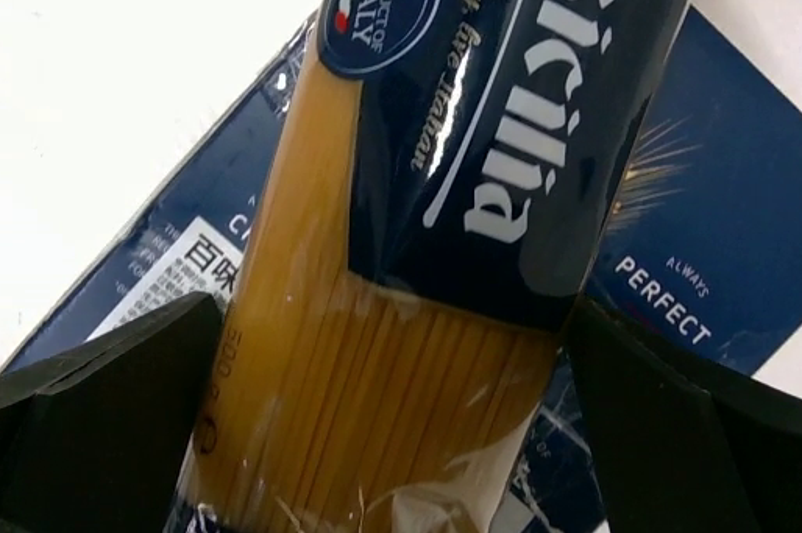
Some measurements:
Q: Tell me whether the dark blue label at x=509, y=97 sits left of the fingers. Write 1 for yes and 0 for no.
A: 0
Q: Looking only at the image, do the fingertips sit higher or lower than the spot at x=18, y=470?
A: higher
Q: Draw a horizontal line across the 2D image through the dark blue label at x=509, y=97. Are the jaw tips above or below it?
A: below
